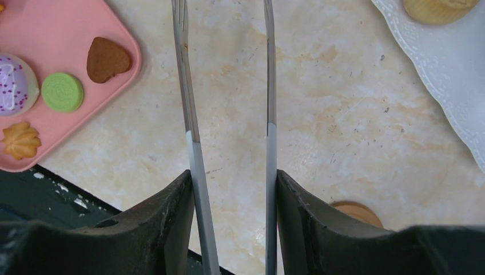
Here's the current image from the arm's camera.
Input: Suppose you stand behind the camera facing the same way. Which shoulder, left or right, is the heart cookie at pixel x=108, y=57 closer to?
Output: left
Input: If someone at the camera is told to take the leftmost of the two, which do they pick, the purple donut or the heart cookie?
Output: the purple donut
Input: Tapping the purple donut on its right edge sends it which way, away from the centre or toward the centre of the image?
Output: away from the centre
